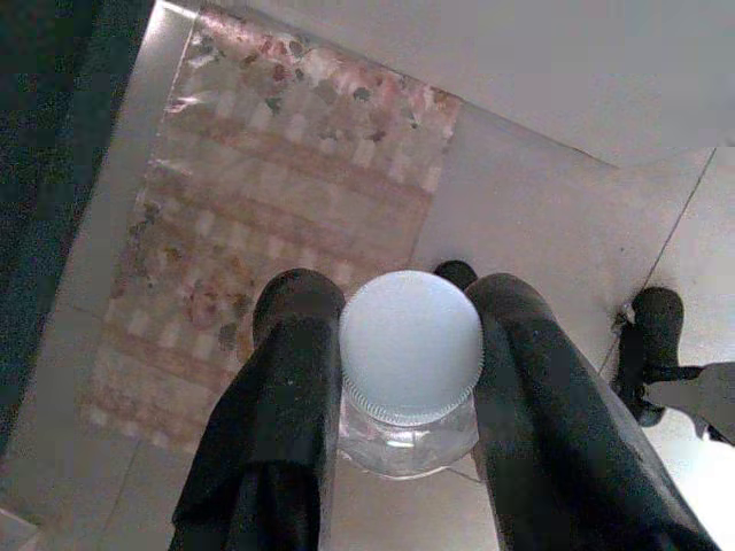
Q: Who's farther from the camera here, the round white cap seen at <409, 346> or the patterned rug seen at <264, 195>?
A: patterned rug
